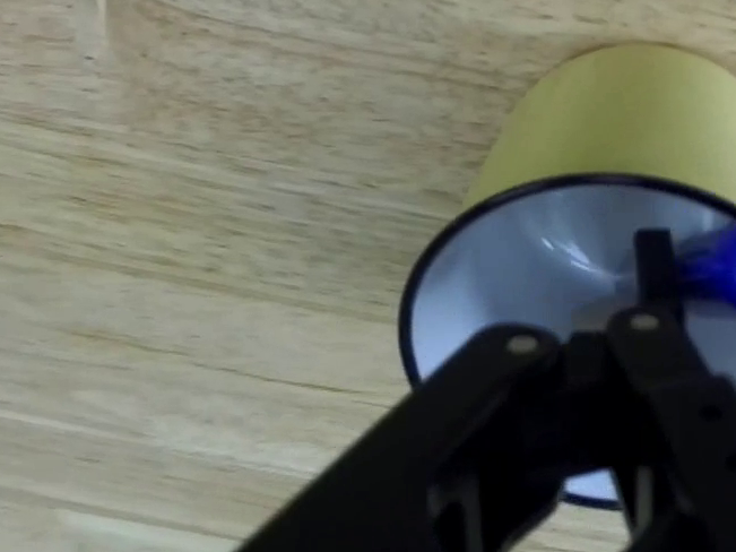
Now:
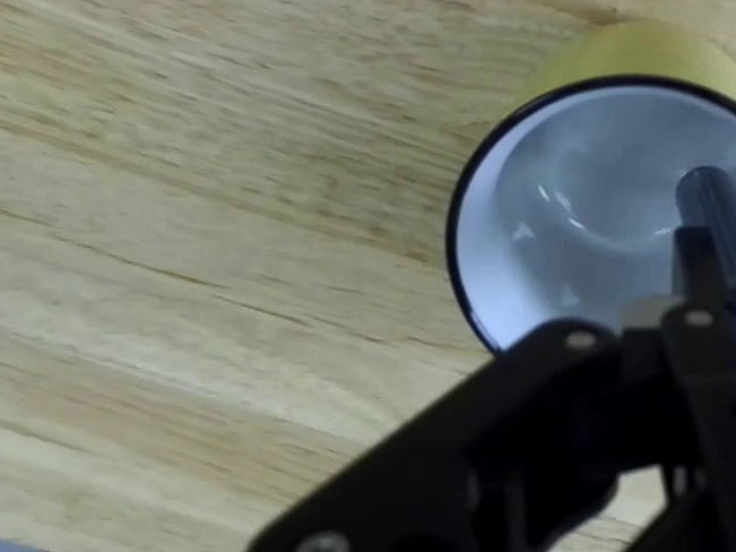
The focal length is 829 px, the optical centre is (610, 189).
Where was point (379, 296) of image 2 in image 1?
hidden
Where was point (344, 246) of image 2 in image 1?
hidden
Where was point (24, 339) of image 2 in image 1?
[185, 455]
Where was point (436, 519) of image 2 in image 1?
on the gripper
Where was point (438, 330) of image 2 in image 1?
hidden
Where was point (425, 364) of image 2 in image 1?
hidden
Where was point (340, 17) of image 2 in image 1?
[440, 127]
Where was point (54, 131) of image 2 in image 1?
[175, 270]
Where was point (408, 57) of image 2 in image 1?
hidden
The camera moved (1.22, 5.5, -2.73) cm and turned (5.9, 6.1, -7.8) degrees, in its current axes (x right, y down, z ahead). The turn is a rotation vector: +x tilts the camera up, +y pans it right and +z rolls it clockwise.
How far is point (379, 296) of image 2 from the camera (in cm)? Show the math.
In image 1: hidden, so can't triangulate
Depth ≈ 32.0 cm
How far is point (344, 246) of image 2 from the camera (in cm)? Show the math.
In image 1: hidden, so can't triangulate
Depth ≈ 31.1 cm
